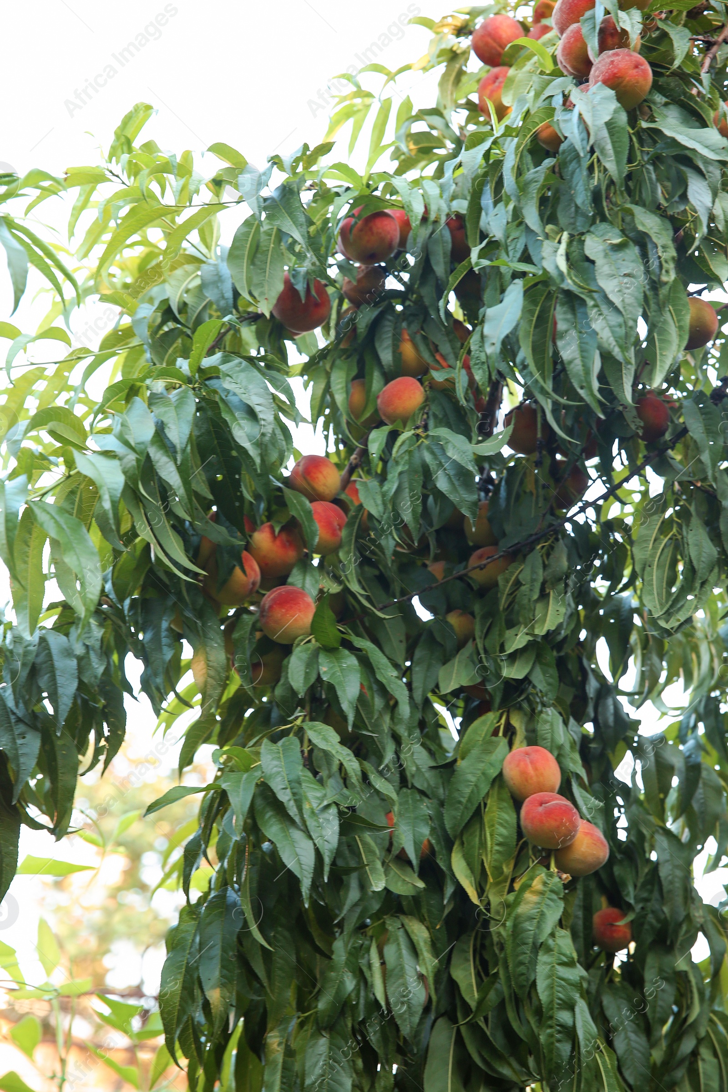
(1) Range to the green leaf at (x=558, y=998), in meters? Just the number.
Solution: 1.51
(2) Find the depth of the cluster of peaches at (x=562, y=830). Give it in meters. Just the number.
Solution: 1.62
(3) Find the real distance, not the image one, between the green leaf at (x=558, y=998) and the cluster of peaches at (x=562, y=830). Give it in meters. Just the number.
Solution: 0.19
